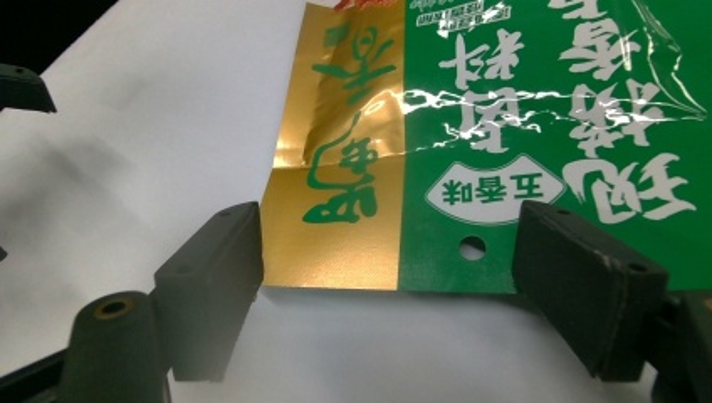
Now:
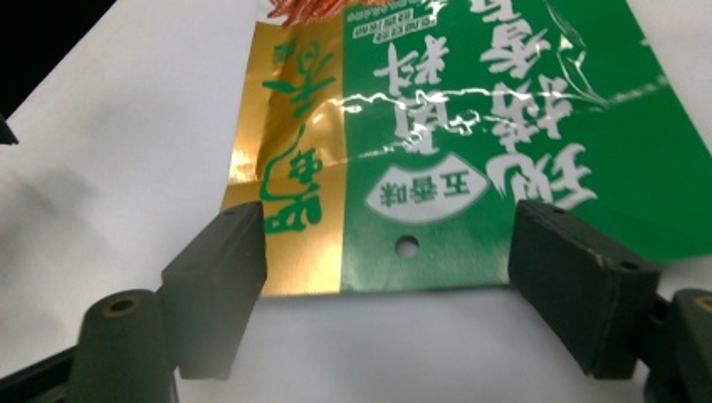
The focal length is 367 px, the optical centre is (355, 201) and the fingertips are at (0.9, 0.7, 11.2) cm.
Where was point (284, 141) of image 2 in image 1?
[336, 128]
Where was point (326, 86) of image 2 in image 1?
[384, 74]
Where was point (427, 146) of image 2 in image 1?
[495, 145]
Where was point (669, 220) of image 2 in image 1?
out of view
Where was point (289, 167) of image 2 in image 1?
[341, 155]
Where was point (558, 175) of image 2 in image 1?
[647, 184]
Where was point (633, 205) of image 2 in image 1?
out of view
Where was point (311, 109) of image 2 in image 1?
[367, 97]
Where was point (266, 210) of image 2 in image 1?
[315, 198]
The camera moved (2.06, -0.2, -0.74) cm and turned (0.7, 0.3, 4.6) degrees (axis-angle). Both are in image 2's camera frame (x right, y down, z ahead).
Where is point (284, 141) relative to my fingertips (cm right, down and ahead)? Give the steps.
Match in image 1: (336, 128)
Lens distortion: small
With the camera's turn undone = (336, 128) rotated by (-0.7, -0.3, -4.6) degrees = (329, 134)
Parallax in x = 329 − 284 = 45 px
Pixels from centre = 329 − 355 = -26 px
Depth = (focal length × move right − pixels from centre × move ahead) ÷ parallax = (367 × 2.06 − (-26) × (-0.74)) ÷ 45 = (756.02 − 19.24) ÷ 45 = 736.78 ÷ 45 = 16.4 cm
Right of the camera = (x − centre x) × depth ÷ focal length = (284 − 355) × 16.4 ÷ 367 = -3.2 cm
Down from the camera = (y − centre y) × depth ÷ focal length = (141 − 201) × 16.4 ÷ 367 = -2.7 cm
Offset = (right, down, depth) − fingertips = (-3.2, -2.7, 16.4) − (0.9, 0.7, 11.2) = (-4.1, -3.4, 5.2) cm
Would the fingertips close on that exact spot? no
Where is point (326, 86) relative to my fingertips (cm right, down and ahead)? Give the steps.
Match in image 1: (384, 74)
Lens distortion: small
With the camera's turn undone = (384, 74) rotated by (-0.7, -0.3, -4.6) degrees = (372, 77)
Parallax in x = 372 − 326 = 46 px
Pixels from centre = 372 − 355 = 17 px
Depth = (focal length × move right − pixels from centre × move ahead) ÷ parallax = (367 × 2.06 − 17 × (-0.74)) ÷ 46 = (756.02 − (-12.58)) ÷ 46 = 768.6 ÷ 46 = 16.7 cm
Right of the camera = (x − centre x) × depth ÷ focal length = (326 − 355) × 16.7 ÷ 367 = -1.3 cm
Down from the camera = (y − centre y) × depth ÷ focal length = (86 − 201) × 16.7 ÷ 367 = -5.2 cm
Offset = (right, down, depth) − fingertips = (-1.3, -5.2, 16.7) − (0.9, 0.7, 11.2) = (-2.2, -5.9, 5.5) cm
Would the fingertips close on that exact spot? no
